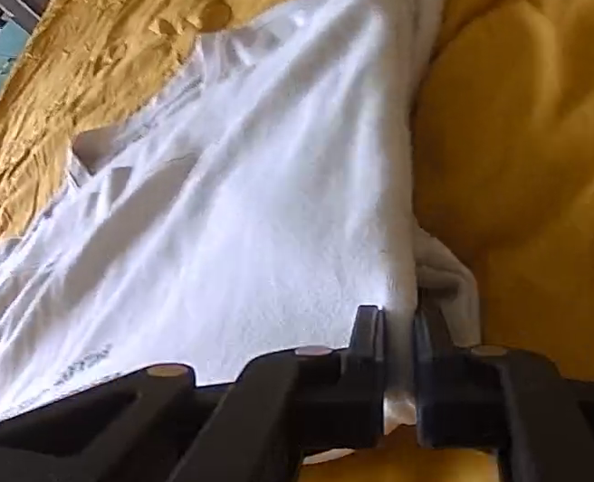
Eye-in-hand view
What's the distance to the spot at pixel 499,420 from the camera position in inches? Digits only. 3.6
Guess how far the spot at pixel 192,23 is from the lens. Measure in inches. Digits only. 22.1
Depth of the spot at pixel 209,450 from the viewer in inches? Digits only. 2.8
